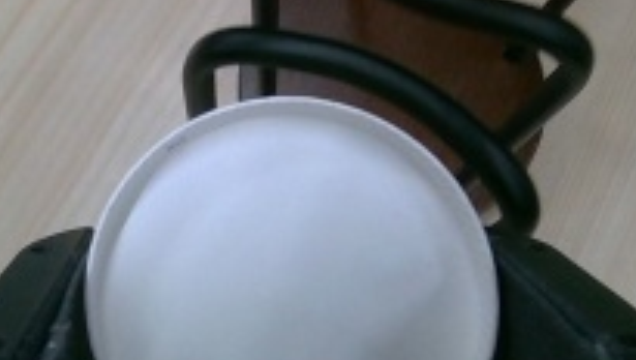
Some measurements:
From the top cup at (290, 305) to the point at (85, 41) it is 20 cm.
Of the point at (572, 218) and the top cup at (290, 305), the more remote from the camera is the point at (572, 218).
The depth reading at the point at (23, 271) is 8 cm.
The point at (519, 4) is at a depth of 12 cm.
